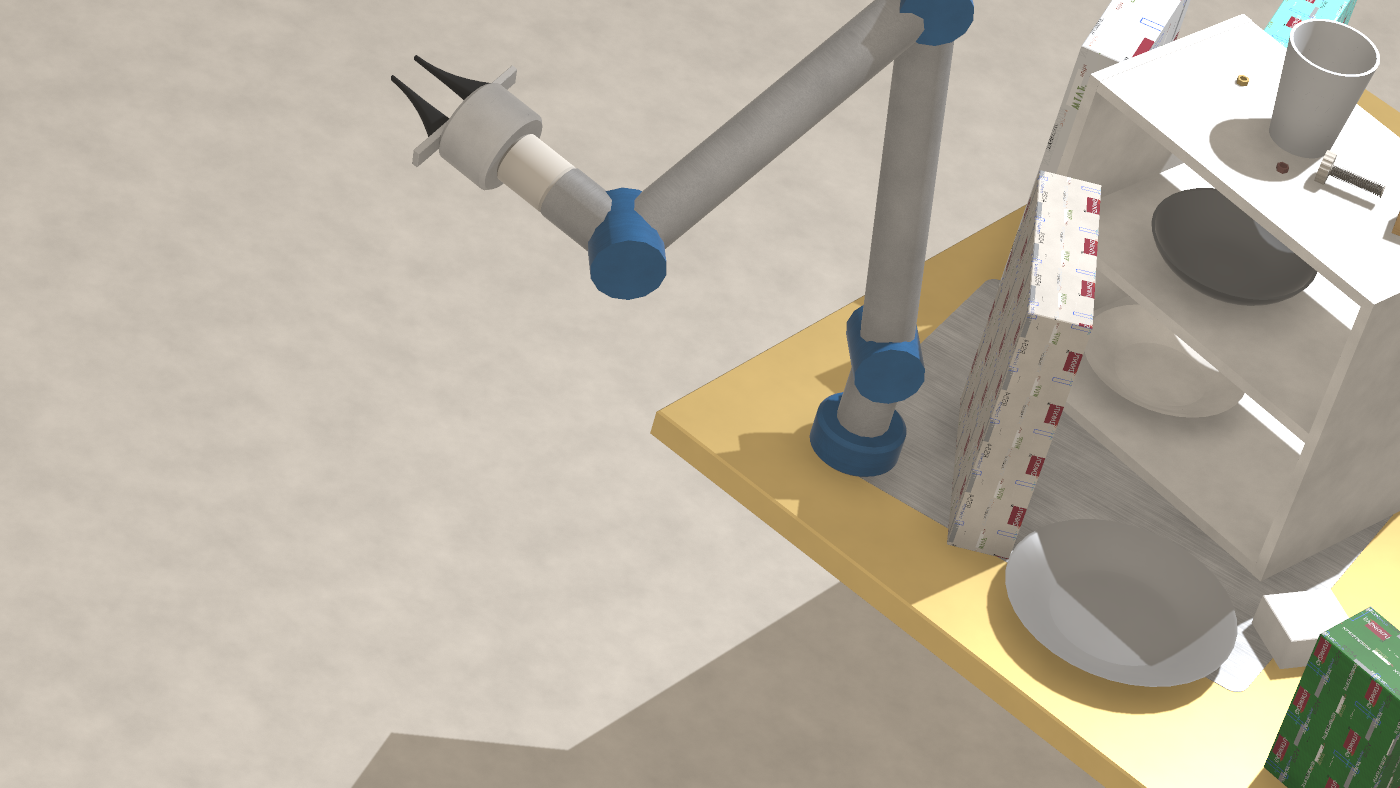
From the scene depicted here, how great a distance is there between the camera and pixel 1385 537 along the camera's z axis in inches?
171.73

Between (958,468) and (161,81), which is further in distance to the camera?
(161,81)

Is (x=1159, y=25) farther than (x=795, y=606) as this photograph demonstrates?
No

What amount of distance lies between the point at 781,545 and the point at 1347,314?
4.018ft

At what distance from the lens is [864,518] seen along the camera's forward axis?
4220mm

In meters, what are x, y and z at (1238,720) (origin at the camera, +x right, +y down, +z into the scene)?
(0.455, 0.276, 4.131)

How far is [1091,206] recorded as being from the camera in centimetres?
418.2

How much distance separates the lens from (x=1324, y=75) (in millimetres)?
4144

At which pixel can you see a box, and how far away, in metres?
(1025, 364), 4.084 metres

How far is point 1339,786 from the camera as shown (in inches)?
158.88

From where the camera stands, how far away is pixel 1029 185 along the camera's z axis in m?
6.035

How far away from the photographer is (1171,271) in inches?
169.59

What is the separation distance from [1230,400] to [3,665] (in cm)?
135.7

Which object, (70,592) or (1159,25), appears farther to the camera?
(70,592)

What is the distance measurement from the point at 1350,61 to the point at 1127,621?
20.42 inches

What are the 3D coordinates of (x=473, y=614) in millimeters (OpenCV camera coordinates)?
(-242, 235, 5221)

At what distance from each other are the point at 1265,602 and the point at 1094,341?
0.348 meters

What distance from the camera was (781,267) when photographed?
5.798 metres
